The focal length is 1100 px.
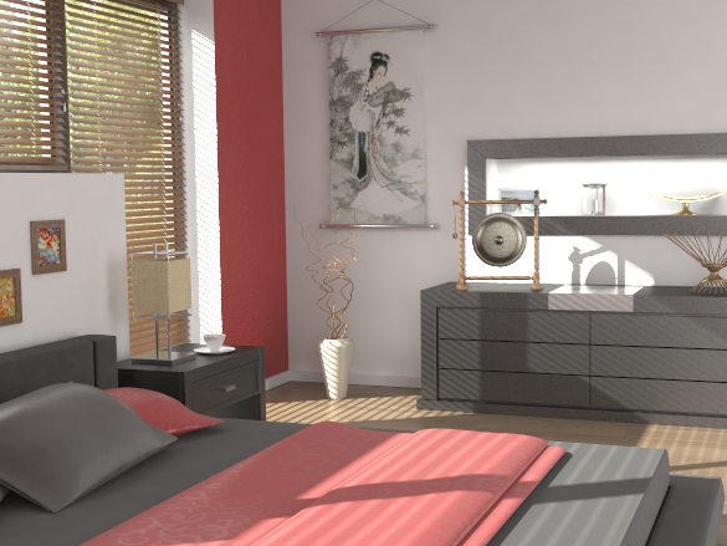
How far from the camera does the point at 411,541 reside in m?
2.40

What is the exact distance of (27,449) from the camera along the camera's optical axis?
9.64 ft

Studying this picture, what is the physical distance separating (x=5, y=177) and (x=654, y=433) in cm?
299

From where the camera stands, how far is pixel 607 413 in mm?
5234

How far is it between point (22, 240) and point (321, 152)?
2.51m

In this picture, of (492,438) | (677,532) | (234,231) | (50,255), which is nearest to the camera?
(677,532)

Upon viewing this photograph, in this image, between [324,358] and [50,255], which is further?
[324,358]

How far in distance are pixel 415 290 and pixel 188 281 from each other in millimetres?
1861

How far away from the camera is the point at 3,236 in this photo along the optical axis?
3964 mm

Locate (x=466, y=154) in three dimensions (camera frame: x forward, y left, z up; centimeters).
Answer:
(598, -56, 64)

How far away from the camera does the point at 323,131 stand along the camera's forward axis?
6.27m

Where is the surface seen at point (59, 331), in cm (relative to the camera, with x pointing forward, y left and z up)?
(427, 118, -23)

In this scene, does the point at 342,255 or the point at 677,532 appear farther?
the point at 342,255

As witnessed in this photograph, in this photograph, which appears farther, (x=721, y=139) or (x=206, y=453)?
(x=721, y=139)

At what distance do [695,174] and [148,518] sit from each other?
13.2ft

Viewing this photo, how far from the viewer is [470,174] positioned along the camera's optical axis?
5.96 meters

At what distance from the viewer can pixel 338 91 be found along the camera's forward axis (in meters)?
6.20

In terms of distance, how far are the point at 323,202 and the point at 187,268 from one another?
1.84 m

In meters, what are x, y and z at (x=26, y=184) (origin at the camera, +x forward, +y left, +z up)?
(4.08, 1.24, 0.33)

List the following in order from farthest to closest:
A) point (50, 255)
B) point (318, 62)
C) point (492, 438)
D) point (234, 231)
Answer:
point (318, 62) → point (234, 231) → point (50, 255) → point (492, 438)

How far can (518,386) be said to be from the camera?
17.7 feet

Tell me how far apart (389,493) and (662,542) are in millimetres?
748

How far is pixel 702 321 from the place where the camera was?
5061 mm
